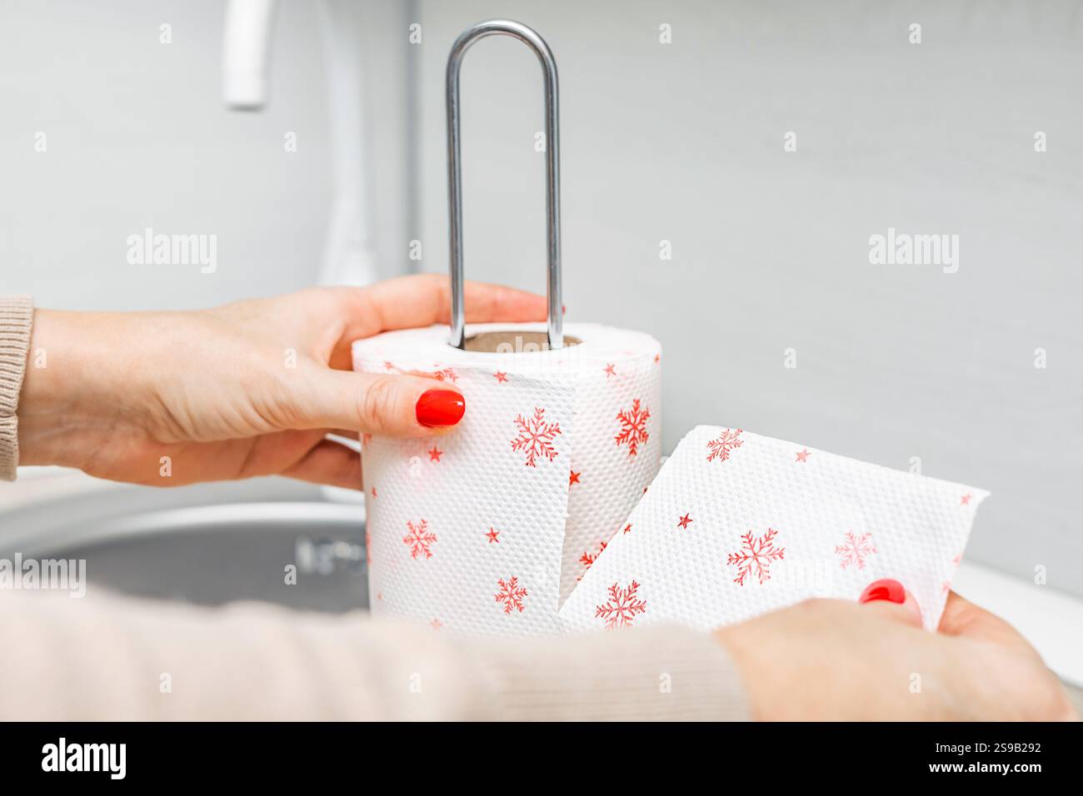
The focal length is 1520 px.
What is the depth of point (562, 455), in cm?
55.6
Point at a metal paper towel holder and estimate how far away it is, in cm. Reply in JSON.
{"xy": [551, 176], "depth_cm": 57.6}
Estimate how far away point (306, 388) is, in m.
0.620
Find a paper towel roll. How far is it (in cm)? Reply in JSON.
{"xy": [509, 474], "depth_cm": 56.4}
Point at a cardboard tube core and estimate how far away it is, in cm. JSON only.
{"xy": [512, 341], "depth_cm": 63.1}
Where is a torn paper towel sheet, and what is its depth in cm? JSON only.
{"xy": [772, 536], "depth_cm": 52.3}
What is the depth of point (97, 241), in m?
0.882
